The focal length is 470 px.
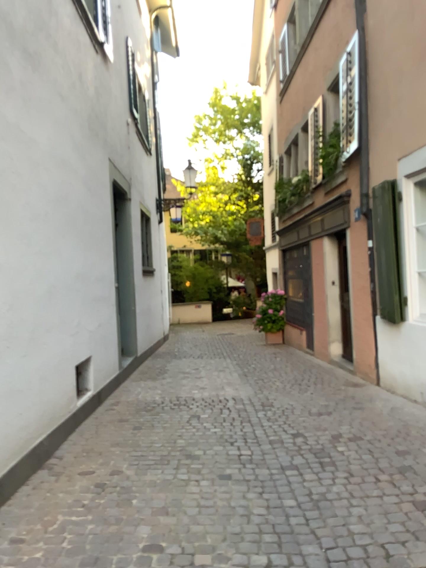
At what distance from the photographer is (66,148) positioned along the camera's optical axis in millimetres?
4559

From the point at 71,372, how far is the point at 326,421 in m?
2.40

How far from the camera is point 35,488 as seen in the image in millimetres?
2992

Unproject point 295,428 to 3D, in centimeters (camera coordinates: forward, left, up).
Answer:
(420, -74, -135)

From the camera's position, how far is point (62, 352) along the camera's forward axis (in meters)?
4.06

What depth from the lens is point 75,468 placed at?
131 inches

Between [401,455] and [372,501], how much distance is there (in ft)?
2.57

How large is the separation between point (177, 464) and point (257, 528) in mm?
1031

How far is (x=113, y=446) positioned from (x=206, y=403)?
1448 mm

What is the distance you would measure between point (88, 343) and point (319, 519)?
307 centimetres

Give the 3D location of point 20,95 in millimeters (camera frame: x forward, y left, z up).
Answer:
(3334, 1367, 1298)

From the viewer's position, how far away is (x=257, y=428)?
421 cm

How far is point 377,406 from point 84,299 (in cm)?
320

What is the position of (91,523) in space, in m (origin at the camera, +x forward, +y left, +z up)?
(2.53, 0.65, -1.33)

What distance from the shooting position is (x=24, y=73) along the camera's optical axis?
3.47 meters

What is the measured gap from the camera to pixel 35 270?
3.51 metres

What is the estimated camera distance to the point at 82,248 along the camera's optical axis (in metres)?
4.84

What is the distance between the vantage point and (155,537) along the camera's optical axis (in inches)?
92.7
